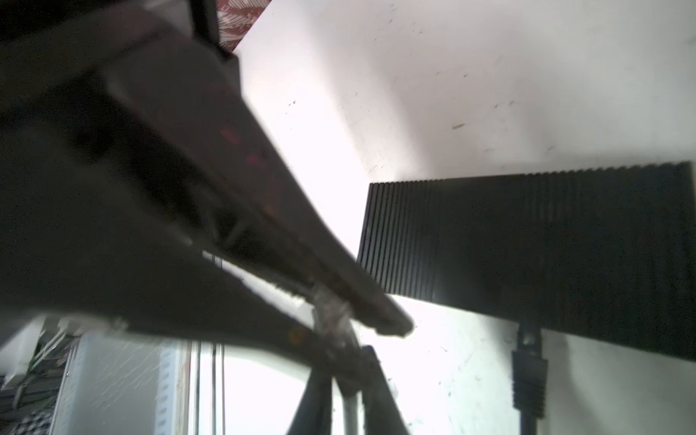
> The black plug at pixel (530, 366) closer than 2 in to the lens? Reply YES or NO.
NO
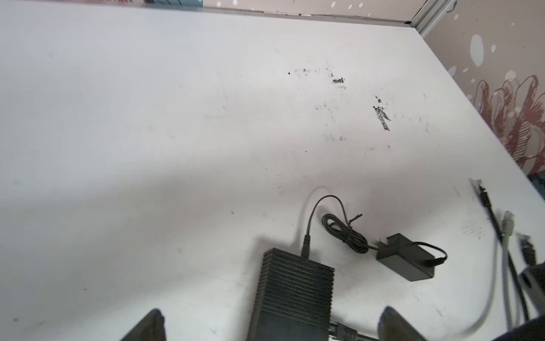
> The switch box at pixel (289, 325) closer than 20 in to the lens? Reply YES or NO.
YES
